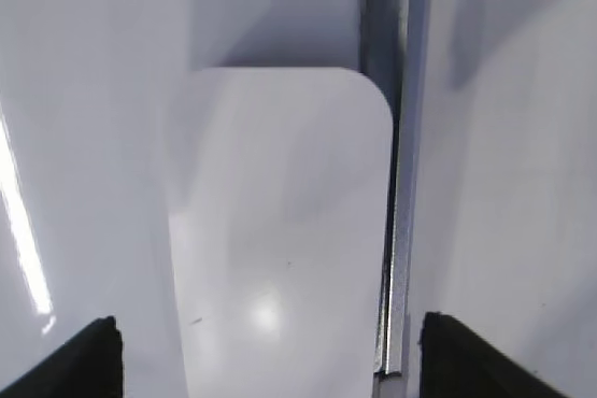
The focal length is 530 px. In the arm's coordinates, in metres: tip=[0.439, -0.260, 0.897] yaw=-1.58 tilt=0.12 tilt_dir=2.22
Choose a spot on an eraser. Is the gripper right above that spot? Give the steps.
Eraser: pixel (278, 252)
Spot straight below the gripper: (278, 257)
Error right in the image ≈ -0.001 m
Error up in the image ≈ 0.001 m
Image right, in the arm's axes = (cos(yaw), sin(yaw)) = (cos(-1.58), sin(-1.58)) = (-0.009, -1.000)
Image up, in the arm's axes = (-sin(yaw), cos(yaw)) = (1.000, -0.009)
Move = error right × image right + error up × image up = -0.001 × (-0.009, -1.000) + 0.001 × (1.000, -0.009) = (0.001, 0.001) m
Target = tip + move = (0.439, -0.260) + (0.001, 0.001) = (0.440, -0.259) m
Length of the move = √(0.001² + 0.001²) = 0.001 m
Lined up (within 0.02 m)? 0.001 < 0.02, so yes
